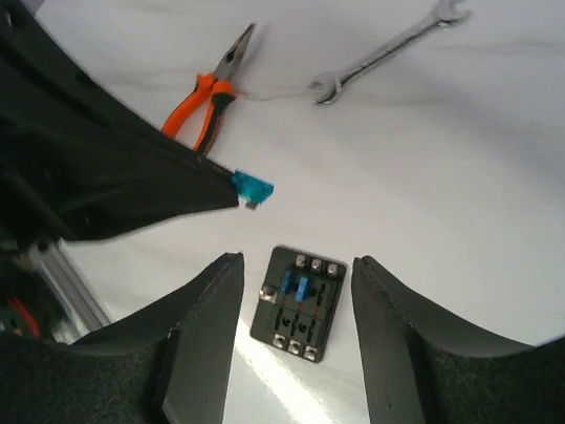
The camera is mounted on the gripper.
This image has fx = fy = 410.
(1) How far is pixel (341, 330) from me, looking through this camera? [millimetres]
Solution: 346
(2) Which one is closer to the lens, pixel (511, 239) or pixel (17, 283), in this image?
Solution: pixel (511, 239)
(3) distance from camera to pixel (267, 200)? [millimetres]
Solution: 397
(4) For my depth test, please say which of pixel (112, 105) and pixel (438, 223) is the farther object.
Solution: pixel (438, 223)
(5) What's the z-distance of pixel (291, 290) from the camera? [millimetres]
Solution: 354
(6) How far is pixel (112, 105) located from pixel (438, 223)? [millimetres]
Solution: 257
